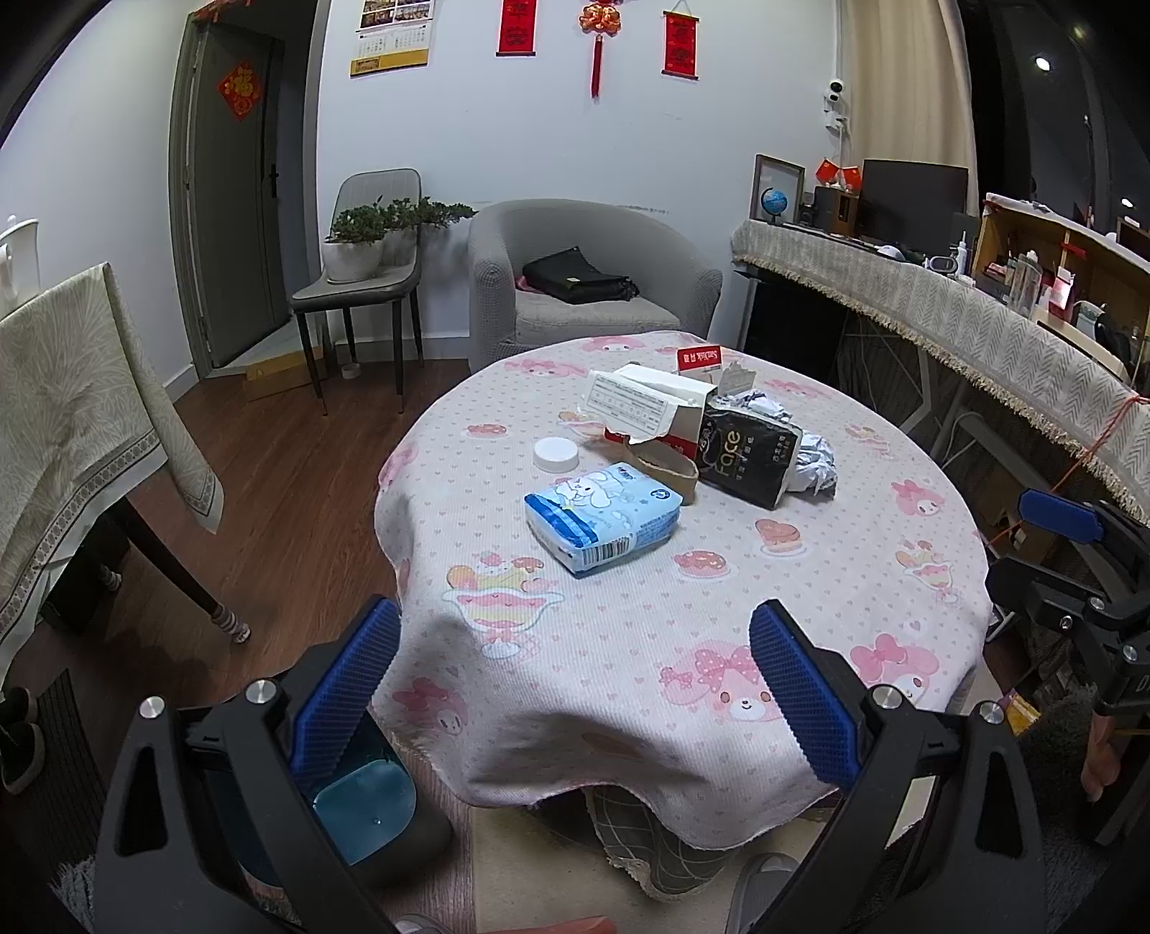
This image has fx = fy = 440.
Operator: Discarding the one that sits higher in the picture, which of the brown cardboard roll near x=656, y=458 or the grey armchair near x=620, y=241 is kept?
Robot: the brown cardboard roll
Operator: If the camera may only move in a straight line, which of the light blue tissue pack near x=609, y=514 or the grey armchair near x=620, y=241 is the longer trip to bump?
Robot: the grey armchair
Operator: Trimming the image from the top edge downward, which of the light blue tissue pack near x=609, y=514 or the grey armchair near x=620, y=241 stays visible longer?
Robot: the light blue tissue pack
